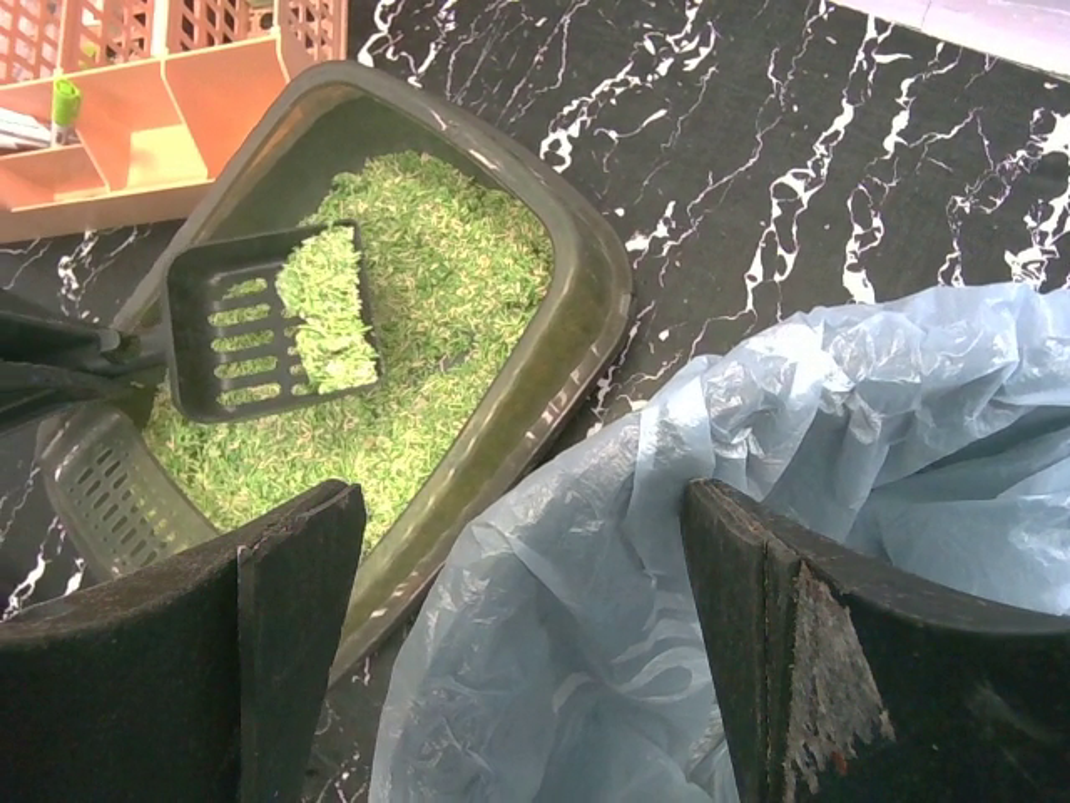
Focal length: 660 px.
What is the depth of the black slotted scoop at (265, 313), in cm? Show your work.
Real size ≈ 9.8 cm
Edges: (253, 237), (282, 412)
Size in the image = √((282 - 253)² + (412 - 237)²) = 177 px
Distance = focal length × real size / size in the image = 660 × 9.8 / 177 = 36.5 cm
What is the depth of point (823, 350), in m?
0.133
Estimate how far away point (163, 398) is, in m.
0.447
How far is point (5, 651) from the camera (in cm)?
6.0
